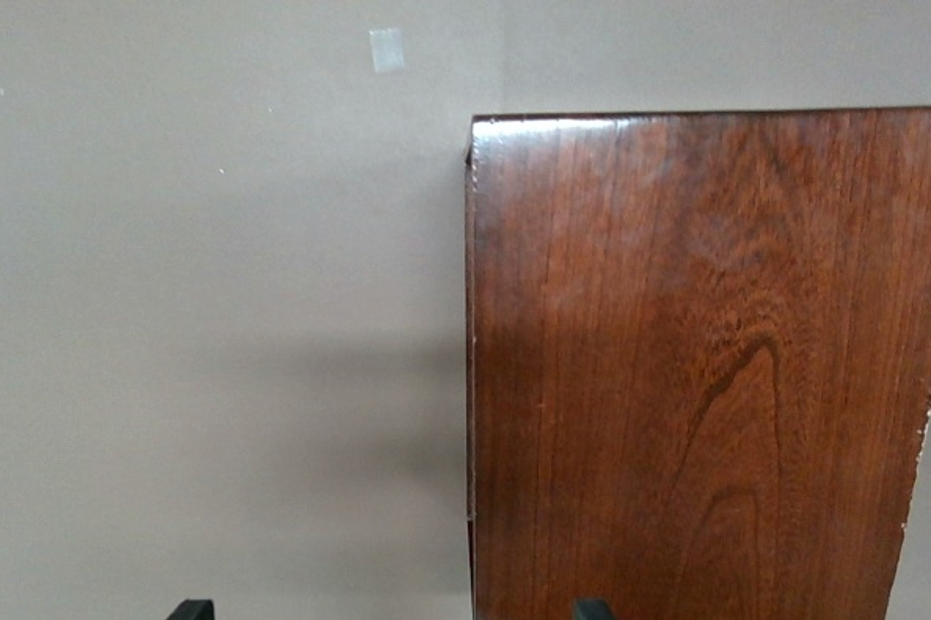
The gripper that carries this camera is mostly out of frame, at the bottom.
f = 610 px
the glossy mahogany-coloured wooden box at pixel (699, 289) along-axis offset from the jaw tips (millimetres): 164
the glossy mahogany-coloured wooden box lateral offset from jaws (millimetres; count right as positive): +150
